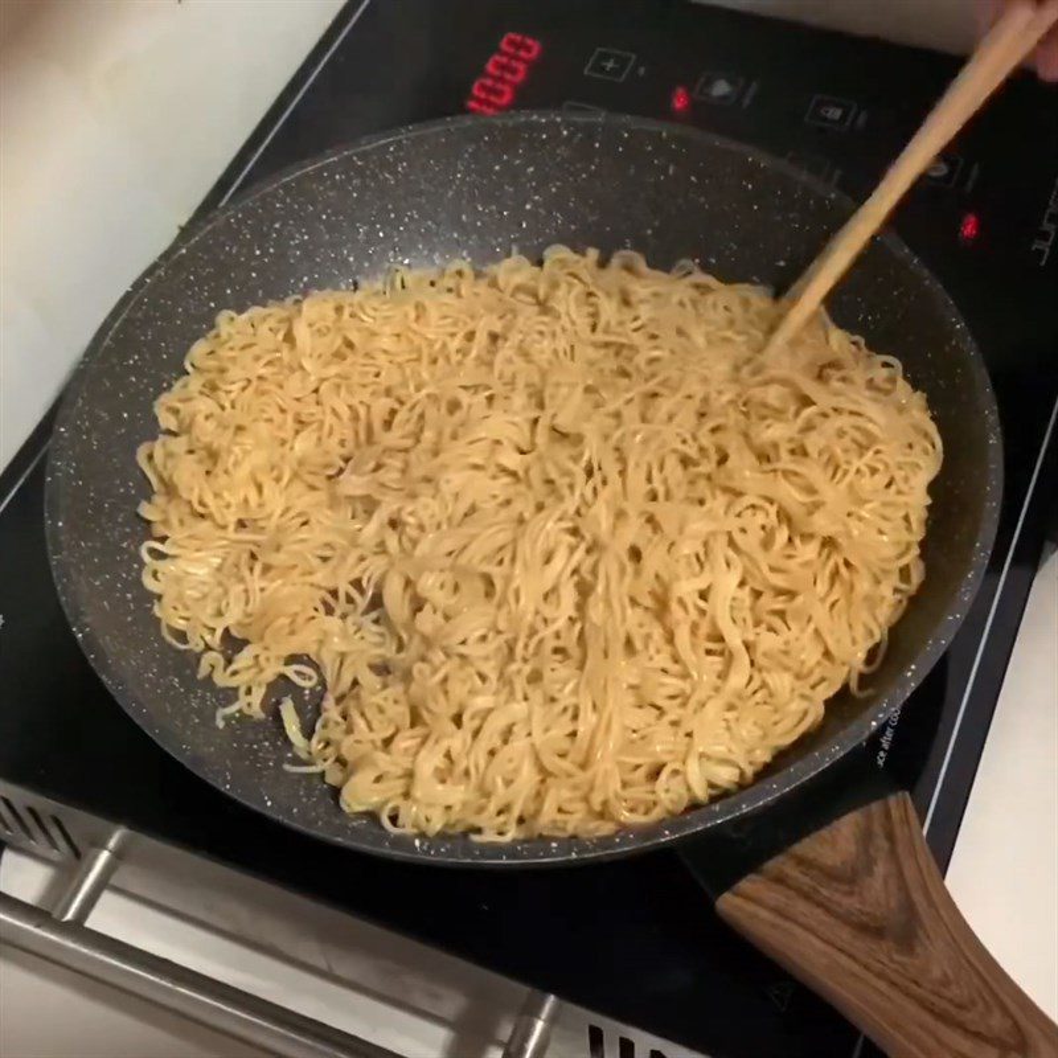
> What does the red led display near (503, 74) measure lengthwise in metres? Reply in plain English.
The actual length of the red led display near (503, 74) is close to 0.034 meters.
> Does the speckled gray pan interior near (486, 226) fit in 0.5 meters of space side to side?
Yes
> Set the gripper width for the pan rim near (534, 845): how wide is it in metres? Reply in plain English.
The real-world width of the pan rim near (534, 845) is close to 0.244 meters.
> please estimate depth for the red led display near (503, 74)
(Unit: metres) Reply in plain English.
From where the picture was taken, the red led display near (503, 74) is about 0.676 meters away.
